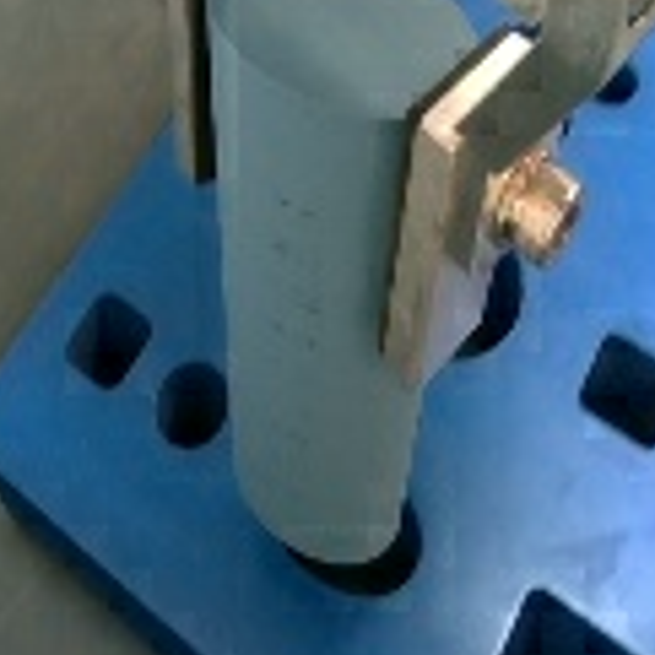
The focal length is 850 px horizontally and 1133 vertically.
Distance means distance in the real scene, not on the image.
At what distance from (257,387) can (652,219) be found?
15.3 centimetres

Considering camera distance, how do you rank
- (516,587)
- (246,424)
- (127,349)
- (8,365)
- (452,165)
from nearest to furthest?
(452,165) < (246,424) < (516,587) < (8,365) < (127,349)

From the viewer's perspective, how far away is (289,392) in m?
0.161

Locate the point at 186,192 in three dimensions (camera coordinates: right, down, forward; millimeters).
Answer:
(-47, -34, 283)

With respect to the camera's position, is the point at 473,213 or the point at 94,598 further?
the point at 94,598

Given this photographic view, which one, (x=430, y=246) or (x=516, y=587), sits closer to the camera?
(x=430, y=246)

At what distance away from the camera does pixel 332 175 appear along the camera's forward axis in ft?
0.417

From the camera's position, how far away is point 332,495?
0.178 metres

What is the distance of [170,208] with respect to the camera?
280mm

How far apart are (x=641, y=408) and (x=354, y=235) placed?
159 mm

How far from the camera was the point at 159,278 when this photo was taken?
10.53 inches

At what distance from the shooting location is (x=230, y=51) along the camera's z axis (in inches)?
5.05

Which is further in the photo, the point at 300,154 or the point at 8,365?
the point at 8,365

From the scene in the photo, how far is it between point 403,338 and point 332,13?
0.040m

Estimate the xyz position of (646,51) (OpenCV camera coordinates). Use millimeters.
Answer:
(107, -69, 297)

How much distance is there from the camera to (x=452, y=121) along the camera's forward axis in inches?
4.54

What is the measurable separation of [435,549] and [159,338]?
9.6cm

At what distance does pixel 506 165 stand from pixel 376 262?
0.095 feet

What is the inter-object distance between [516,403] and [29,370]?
0.476 ft

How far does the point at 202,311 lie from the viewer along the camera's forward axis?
262 millimetres

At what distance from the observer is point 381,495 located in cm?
18.2

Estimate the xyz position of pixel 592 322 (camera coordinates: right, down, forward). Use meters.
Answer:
(0.077, -0.001, 0.253)

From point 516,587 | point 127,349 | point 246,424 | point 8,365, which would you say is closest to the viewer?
point 246,424
